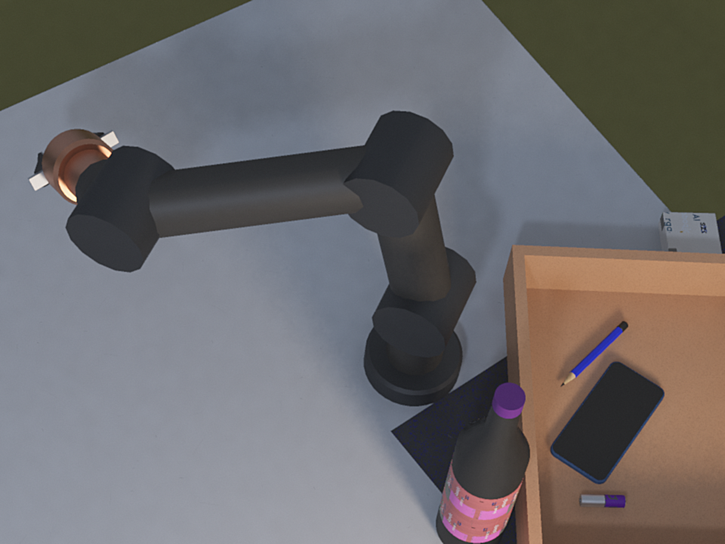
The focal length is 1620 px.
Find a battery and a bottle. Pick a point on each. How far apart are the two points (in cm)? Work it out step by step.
Battery: pixel (602, 501), depth ~ 181.4 cm
Bottle: pixel (485, 473), depth ~ 162.2 cm
Offset in the image plane ~ 15.5 cm
Depth offset = 181.4 - 162.2 = 19.2 cm
Total distance = sqrt(offset in the image plane**2 + depth offset**2) = sqrt(15.5**2 + 19.2**2) = 24.7 cm
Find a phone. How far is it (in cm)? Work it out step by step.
Pixel: (607, 422)
Opposite edges: (581, 404), (634, 440)
Span in pixels = sqrt((634 - 581)**2 + (440 - 404)**2) = 64 px
Real span ~ 7.3 cm
Depth = focal length * real span / span in pixels = 1620 * 7.3 / 64 = 184.8 cm
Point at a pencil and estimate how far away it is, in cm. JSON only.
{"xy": [596, 352], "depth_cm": 192.4}
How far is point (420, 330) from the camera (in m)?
1.75
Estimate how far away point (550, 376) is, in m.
1.91
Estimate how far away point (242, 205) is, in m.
1.60
